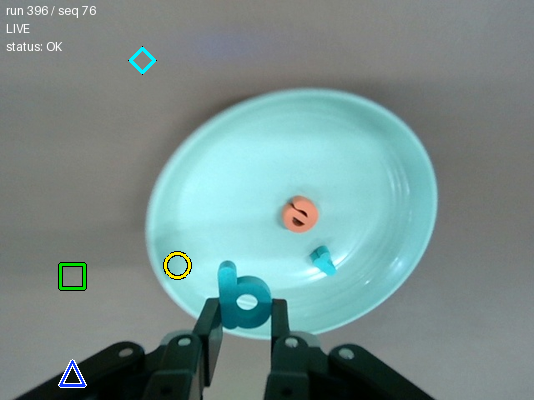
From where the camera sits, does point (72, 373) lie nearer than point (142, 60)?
Yep
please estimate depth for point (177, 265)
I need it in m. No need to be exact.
Approx. 0.23m
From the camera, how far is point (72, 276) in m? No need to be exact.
Approx. 0.25m
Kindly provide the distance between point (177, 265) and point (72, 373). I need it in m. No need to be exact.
Approx. 0.13m
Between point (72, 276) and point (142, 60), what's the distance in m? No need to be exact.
Approx. 0.17m
